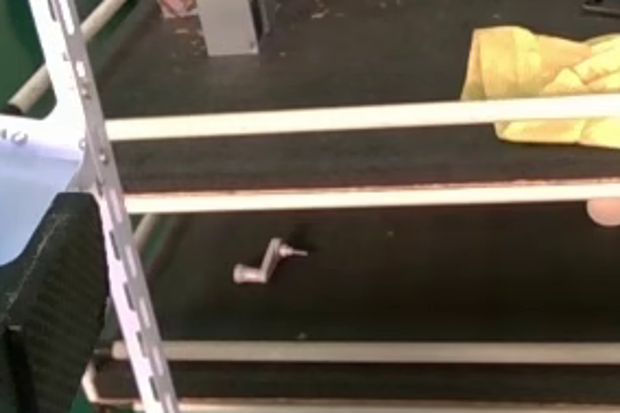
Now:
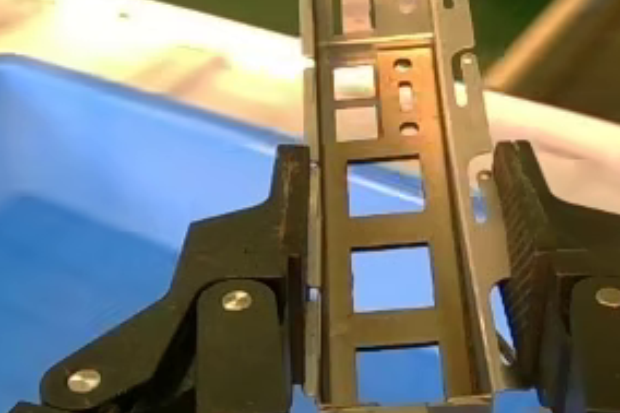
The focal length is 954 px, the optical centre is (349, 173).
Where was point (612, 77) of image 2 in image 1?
[135, 77]
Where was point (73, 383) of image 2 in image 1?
on the gripper
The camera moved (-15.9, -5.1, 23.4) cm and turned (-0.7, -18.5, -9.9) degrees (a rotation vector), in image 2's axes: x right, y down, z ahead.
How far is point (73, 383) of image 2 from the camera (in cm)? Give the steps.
Match in image 1: it moves with the camera, so can't triangulate
Depth by eye ≈ 10.9 cm
